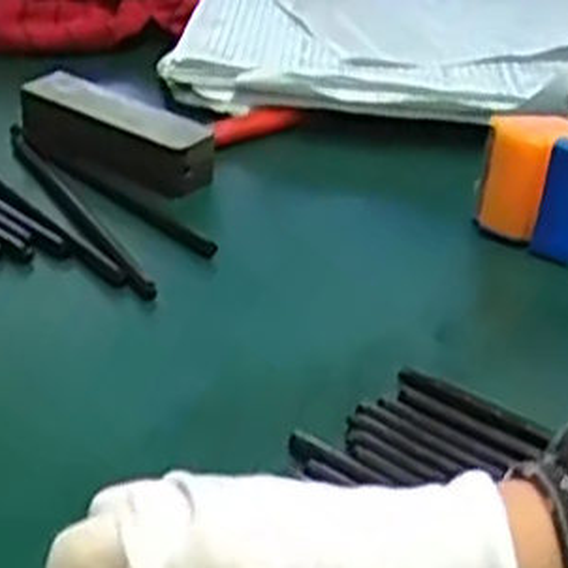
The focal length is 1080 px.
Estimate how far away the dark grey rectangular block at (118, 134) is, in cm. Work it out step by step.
Endpoints: (20, 100), (213, 171)
Real size ~ 11.4 cm
Size in the image = sqrt((213 - 20)**2 + (171 - 100)**2) = 206 px
Depth = focal length * real size / size in the image = 1080 * 11.4 / 206 = 59.8 cm
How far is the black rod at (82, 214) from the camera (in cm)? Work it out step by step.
Endpoints: (10, 133), (153, 299)
Real size ~ 11.3 cm
Size in the image = sqrt((153 - 10)**2 + (299 - 133)**2) = 219 px
Depth = focal length * real size / size in the image = 1080 * 11.3 / 219 = 55.7 cm
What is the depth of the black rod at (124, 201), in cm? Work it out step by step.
Endpoints: (55, 157), (215, 254)
Real size ~ 9.9 cm
Size in the image = sqrt((215 - 55)**2 + (254 - 157)**2) = 187 px
Depth = focal length * real size / size in the image = 1080 * 9.9 / 187 = 57.2 cm
